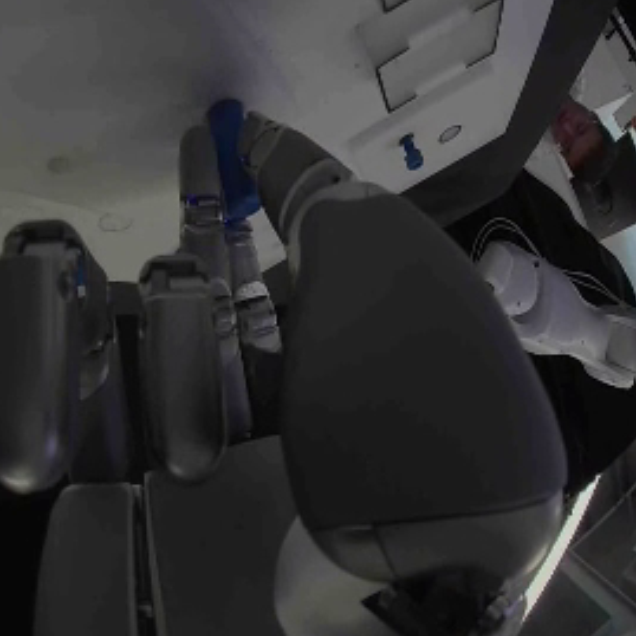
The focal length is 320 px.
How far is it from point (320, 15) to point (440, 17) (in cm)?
5.3

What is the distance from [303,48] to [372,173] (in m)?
0.153

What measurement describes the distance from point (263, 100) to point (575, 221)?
1.712m

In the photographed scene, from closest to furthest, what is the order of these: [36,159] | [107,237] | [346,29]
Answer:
[36,159] → [346,29] → [107,237]

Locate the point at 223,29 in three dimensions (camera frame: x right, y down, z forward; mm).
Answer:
(-31, -75, 83)

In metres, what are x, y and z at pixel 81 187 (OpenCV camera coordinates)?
(-0.108, -0.043, 0.114)

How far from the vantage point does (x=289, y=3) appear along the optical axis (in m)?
0.094

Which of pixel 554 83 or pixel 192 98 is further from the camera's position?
pixel 554 83

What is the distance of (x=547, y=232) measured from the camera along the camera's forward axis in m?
1.215

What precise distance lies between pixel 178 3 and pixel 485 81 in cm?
21.5

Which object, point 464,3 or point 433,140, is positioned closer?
point 464,3

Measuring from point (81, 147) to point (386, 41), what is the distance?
131mm

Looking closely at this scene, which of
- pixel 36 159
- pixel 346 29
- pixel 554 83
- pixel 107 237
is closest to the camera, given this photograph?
pixel 36 159

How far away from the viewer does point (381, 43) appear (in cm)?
11.1

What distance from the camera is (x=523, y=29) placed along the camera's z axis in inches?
5.74

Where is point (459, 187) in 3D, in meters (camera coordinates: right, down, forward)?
(0.218, -0.152, 0.438)

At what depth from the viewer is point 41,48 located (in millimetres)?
54

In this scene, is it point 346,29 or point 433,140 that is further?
point 433,140

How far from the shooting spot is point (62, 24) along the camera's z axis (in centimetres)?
5.3

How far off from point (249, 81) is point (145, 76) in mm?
42

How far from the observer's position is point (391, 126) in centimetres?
19.6

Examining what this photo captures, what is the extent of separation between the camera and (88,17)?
0.183ft

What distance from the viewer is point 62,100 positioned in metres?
0.073
